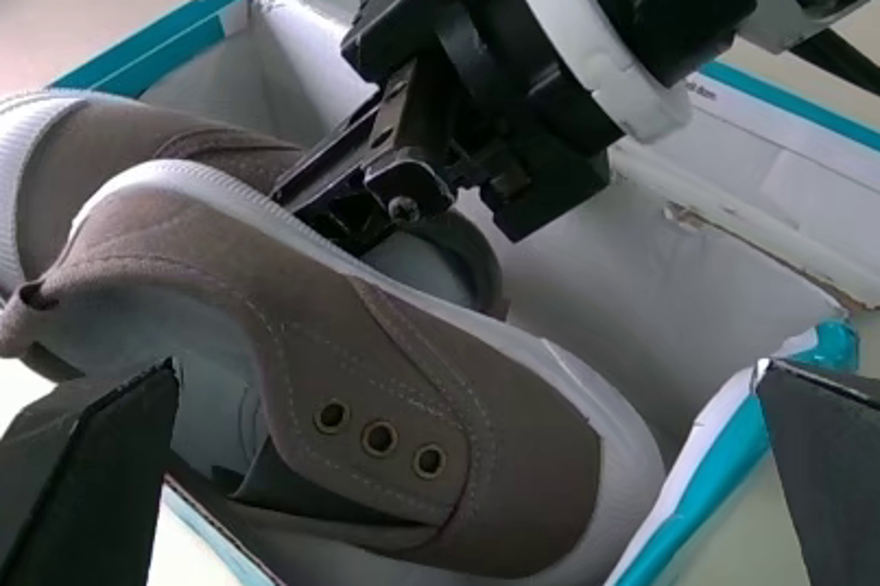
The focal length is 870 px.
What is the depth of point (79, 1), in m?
0.392
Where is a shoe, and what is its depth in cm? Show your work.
Location: (431, 436)
Endpoints: (266, 524), (394, 279)
Span in the image = √((394 − 266)² + (524 − 279)²) = 276 px
True span ≈ 5.2 cm
Depth = focal length × true span / span in the image = 870 × 5.2 / 276 = 16.4 cm
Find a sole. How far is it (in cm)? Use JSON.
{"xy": [629, 464], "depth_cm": 18.1}
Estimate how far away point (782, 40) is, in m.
0.167
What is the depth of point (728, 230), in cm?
19.4
